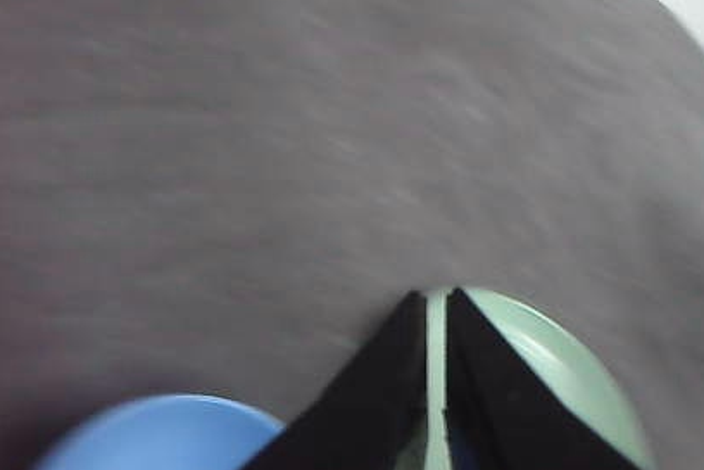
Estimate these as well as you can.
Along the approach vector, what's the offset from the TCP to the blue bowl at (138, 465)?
Roughly 6.9 inches
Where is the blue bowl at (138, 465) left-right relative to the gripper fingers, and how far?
5.4 inches left
